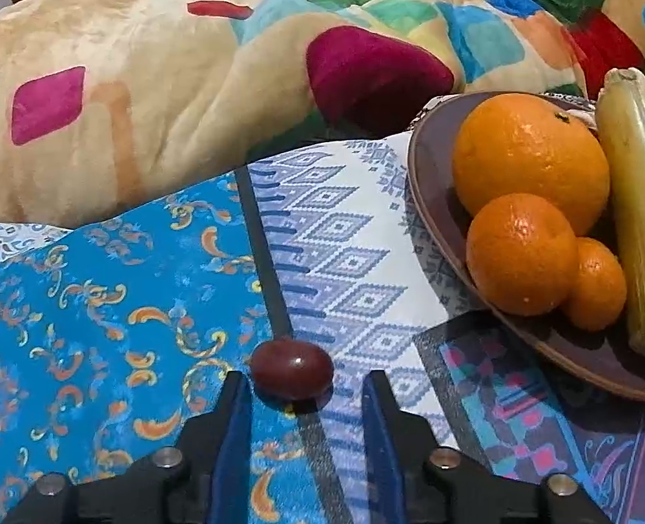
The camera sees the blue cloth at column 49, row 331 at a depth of 13.3 cm.
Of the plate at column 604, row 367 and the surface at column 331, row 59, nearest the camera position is the plate at column 604, row 367.
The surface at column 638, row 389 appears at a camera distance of 9.5 cm.
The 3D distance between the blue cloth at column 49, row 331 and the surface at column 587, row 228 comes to 21.4 cm.
